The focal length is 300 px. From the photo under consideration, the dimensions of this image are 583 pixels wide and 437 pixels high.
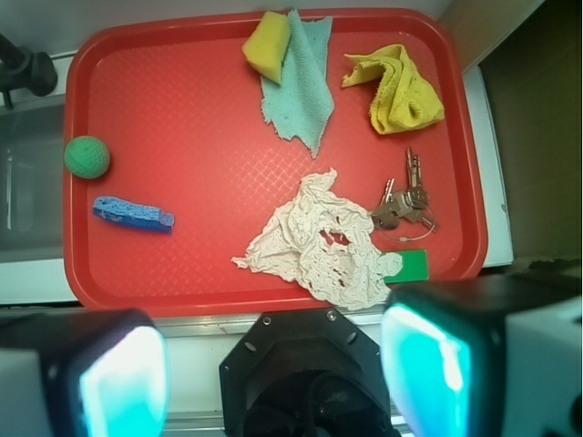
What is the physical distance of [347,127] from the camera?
0.296m

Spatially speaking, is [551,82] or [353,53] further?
[353,53]

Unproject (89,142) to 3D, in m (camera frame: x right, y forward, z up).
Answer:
(-0.168, 0.260, 0.072)

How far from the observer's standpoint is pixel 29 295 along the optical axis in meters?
0.285

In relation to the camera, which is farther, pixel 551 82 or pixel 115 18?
pixel 115 18

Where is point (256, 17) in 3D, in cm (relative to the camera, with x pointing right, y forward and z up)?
(-2.1, 29.1, 20.6)

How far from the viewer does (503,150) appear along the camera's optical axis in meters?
0.298

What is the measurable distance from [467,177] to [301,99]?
0.588ft

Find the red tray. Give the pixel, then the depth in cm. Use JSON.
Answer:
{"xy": [182, 281], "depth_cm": 28.3}

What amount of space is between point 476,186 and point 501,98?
100 mm

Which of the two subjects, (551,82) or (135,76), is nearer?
(551,82)

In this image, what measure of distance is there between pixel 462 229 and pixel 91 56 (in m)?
0.418

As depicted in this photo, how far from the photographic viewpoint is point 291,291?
0.923 feet

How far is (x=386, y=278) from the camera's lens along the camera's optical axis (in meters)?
0.280

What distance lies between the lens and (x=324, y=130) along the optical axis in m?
0.295

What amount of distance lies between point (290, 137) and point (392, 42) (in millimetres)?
154

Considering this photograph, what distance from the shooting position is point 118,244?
286 mm

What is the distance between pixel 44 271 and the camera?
0.287m

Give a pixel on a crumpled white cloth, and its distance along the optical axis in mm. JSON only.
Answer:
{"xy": [319, 241], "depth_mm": 279}
